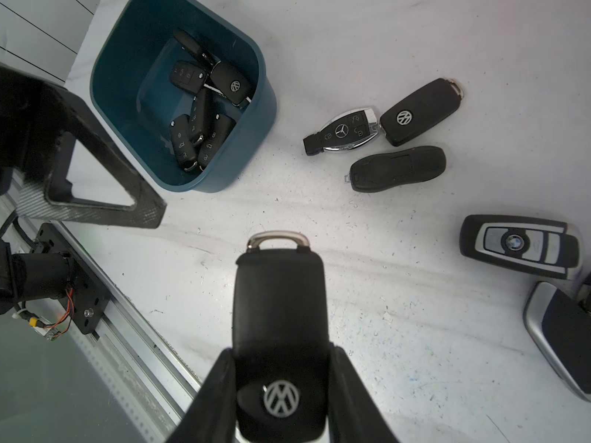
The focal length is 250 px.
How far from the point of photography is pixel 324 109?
0.914ft

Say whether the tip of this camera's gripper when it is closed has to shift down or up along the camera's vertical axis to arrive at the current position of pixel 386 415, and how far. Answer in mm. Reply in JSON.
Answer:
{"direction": "down", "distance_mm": 110}

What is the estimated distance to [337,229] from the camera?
25.9 centimetres

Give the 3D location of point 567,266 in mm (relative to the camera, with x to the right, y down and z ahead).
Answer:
(199, 31, 194)

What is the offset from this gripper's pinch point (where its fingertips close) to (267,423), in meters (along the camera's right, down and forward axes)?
(-0.004, 0.011, -0.014)

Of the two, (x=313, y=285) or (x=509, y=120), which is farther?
(x=509, y=120)

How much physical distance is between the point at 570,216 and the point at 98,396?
55.1cm

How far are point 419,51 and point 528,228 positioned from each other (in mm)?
180

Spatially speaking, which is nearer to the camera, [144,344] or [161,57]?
[144,344]

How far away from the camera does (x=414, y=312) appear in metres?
0.230

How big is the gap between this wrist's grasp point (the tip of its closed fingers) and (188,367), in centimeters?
25.9

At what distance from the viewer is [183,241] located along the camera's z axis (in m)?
0.315

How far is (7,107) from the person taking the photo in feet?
0.363

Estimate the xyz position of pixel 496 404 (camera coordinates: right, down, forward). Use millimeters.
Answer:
(159, 135, 206)

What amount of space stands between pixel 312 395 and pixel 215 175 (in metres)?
0.210

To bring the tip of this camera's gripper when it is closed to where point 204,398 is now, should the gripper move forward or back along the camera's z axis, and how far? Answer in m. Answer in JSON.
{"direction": "back", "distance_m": 0.027}

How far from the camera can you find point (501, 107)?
23.0 centimetres

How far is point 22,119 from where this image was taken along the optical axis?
0.120 m

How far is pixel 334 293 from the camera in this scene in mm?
252

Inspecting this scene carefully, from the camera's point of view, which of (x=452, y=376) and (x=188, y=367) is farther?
(x=188, y=367)

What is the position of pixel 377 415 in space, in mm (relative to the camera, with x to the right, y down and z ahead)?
(21, 47, 66)

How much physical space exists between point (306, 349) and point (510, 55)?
0.298 metres

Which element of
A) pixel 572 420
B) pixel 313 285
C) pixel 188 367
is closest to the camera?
pixel 313 285

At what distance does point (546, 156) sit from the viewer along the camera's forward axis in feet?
0.710

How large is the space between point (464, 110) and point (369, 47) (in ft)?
0.376

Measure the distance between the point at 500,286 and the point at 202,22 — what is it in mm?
399

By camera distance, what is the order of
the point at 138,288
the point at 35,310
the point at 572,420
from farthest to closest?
the point at 35,310, the point at 138,288, the point at 572,420
